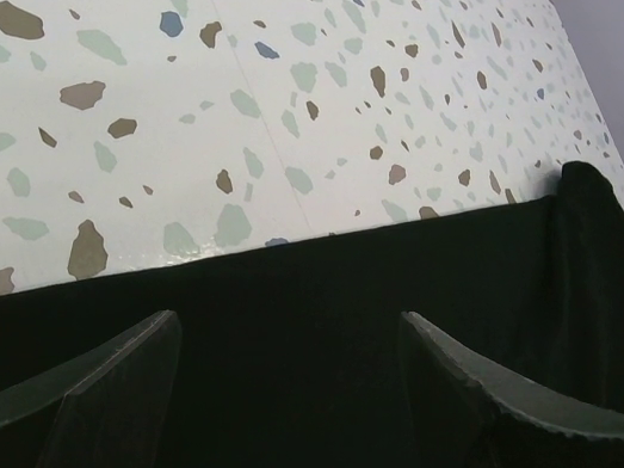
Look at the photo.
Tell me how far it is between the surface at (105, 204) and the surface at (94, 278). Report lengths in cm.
The distance is about 3.2 cm.
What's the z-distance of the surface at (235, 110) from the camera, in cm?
It's about 24.7 cm away.
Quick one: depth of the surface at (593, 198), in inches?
The depth is 17.7 in.
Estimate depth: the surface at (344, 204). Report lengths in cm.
That's 27.4 cm.
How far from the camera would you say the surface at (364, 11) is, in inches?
Depth: 13.4 in.
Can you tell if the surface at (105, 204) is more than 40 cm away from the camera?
No.
